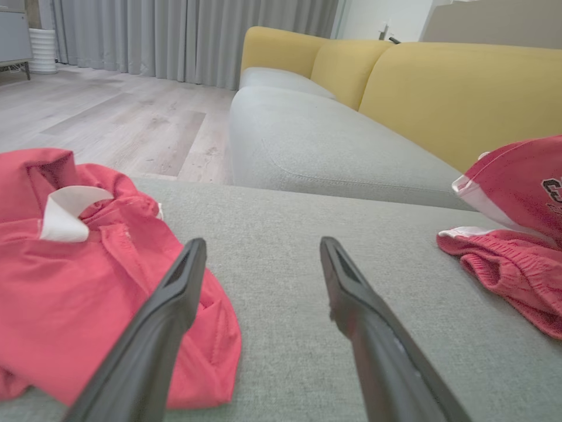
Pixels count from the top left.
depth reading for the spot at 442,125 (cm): 96.0
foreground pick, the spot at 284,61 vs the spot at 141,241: spot at 141,241
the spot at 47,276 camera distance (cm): 15.0
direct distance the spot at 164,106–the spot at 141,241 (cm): 224.8
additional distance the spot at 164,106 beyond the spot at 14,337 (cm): 203.3
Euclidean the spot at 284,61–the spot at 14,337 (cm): 282.6
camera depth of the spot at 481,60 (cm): 86.7
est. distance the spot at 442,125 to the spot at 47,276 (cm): 108.5
